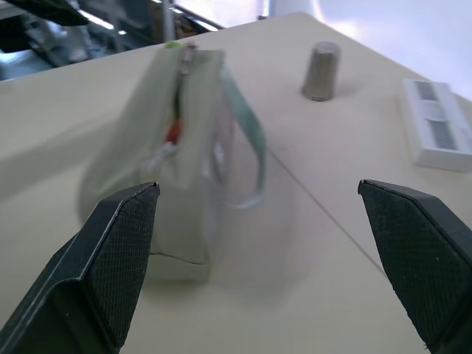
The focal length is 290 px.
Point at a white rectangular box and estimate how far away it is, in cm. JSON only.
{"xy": [437, 122], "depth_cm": 42.9}
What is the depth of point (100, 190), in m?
0.21
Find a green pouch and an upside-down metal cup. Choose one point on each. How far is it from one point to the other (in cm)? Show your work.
Green pouch: at (172, 155), depth ≈ 23.3 cm
Upside-down metal cup: at (321, 70), depth ≈ 48.7 cm
Difference across the image ≈ 25.4 cm
Depth difference = 48.7 - 23.3 = 25.4 cm
Distance = √(difference across the image² + depth difference²) = √(25.4² + 25.4²) = 35.9 cm
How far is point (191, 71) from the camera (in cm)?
30.4
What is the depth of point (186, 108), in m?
0.27
